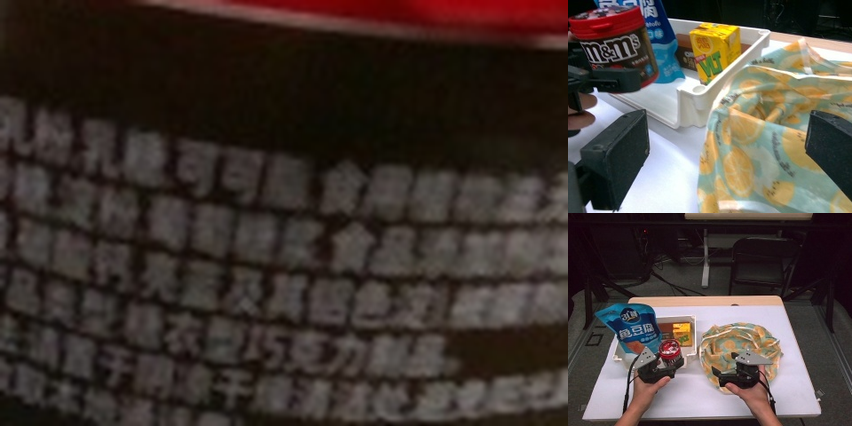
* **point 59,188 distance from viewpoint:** 4.4cm
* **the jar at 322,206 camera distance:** 4.4cm
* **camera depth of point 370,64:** 4.1cm
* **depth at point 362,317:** 4.7cm
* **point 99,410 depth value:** 5.0cm
